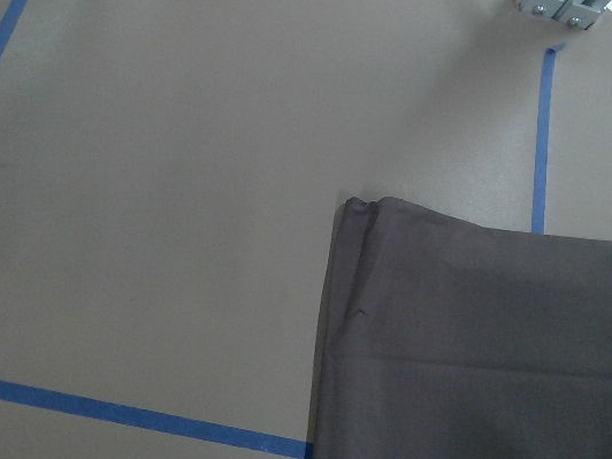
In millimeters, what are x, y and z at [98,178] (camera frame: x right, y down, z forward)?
(-135, -33, 353)

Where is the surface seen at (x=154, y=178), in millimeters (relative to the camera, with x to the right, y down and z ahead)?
(-100, -33, 358)

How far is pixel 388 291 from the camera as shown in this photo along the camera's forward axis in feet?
1.164

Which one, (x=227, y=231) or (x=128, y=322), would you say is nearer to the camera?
(x=128, y=322)

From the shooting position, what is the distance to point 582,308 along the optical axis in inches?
14.68

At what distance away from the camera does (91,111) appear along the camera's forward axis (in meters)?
0.367

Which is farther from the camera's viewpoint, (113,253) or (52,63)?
(52,63)

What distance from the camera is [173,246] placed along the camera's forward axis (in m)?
0.345

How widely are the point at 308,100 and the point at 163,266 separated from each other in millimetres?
160

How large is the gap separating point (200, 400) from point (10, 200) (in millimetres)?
172

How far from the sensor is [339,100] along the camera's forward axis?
401 millimetres

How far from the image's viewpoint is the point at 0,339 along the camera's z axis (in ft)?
1.022

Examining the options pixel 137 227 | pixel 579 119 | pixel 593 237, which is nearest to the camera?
pixel 137 227

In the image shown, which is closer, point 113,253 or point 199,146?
point 113,253

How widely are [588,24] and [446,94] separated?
151 millimetres

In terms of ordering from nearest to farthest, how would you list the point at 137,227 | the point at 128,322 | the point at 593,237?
1. the point at 128,322
2. the point at 137,227
3. the point at 593,237

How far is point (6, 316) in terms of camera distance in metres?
0.316

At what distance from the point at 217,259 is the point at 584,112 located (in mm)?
319

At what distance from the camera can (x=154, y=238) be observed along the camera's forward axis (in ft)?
1.132

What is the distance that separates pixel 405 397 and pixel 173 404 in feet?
0.466

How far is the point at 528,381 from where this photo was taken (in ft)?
1.145

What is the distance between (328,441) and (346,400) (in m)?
0.026

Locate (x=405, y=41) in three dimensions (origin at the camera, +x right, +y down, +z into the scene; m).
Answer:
(0.079, -0.149, 0.428)
